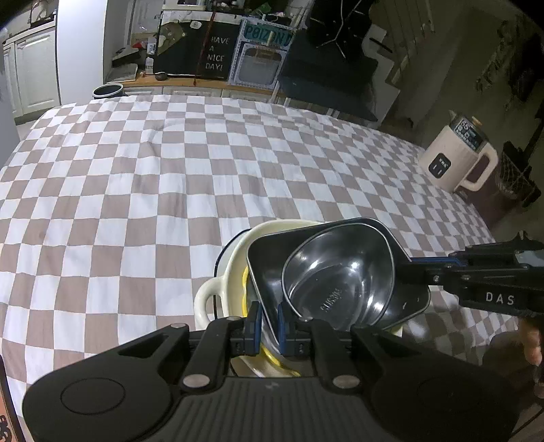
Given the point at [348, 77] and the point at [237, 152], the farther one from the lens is the point at [348, 77].
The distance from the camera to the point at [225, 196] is 334 mm.
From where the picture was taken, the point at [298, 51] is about 1484 mm away.
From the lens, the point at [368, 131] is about 622 mm away.
